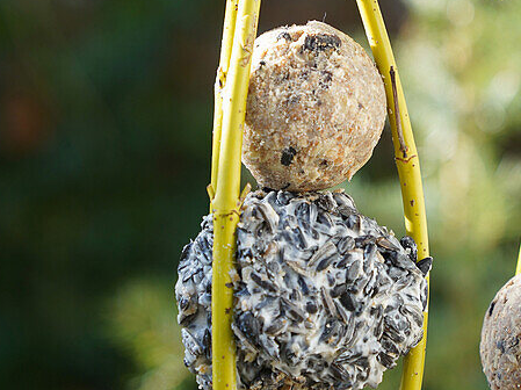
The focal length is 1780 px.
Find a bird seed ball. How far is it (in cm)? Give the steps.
Pixel: (305, 300)
Edges: (178, 312), (426, 287)
Apparent size = √((426 - 178)² + (312 - 287)²) = 249 px
True size ≈ 10.0 cm
Depth = focal length × true size / apparent size = 1780 × 10.0 / 249 = 71.5 cm
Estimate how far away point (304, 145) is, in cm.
71.8
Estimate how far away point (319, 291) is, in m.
0.710
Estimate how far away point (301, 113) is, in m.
0.716
